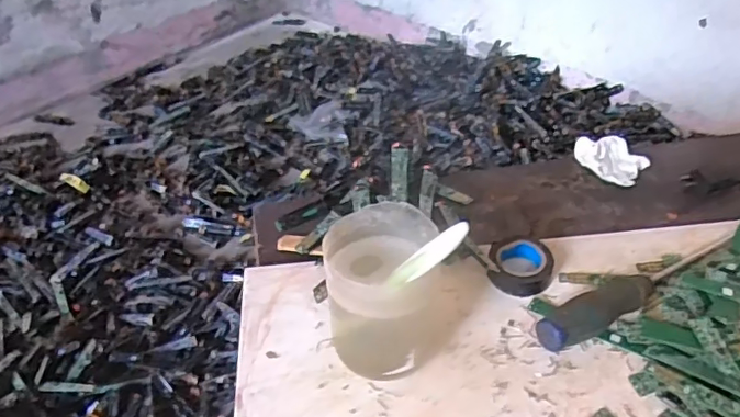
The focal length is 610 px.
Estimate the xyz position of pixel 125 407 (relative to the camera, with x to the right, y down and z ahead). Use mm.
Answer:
(-343, 280, 858)

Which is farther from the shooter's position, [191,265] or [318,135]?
[318,135]

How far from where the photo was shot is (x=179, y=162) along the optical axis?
1.315m

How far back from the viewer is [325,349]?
1.469 feet

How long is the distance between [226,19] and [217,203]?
0.774 metres

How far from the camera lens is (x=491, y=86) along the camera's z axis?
1.401m

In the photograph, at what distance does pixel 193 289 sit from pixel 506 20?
92.9cm

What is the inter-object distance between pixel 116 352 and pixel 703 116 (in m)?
1.165

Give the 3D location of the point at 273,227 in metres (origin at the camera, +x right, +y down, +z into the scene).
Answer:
(-0.088, 0.018, 0.558)

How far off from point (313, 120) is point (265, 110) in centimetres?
12.4

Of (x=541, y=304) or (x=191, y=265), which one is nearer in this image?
(x=541, y=304)

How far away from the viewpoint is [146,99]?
1.498 metres

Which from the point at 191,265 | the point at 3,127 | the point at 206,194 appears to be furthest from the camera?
the point at 3,127

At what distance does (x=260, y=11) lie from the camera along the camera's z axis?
5.820 ft

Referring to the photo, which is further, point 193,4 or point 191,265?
point 193,4

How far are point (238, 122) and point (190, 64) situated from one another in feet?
1.275

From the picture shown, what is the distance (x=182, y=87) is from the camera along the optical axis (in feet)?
5.003

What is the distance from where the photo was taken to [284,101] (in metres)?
1.493

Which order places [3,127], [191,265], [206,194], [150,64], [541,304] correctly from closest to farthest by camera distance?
[541,304] < [191,265] < [206,194] < [3,127] < [150,64]

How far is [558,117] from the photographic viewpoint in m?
1.338

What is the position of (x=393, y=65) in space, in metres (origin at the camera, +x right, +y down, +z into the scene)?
(0.058, -0.353, 1.507)

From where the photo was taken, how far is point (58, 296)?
1.018 meters

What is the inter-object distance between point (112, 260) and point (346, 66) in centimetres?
74.4
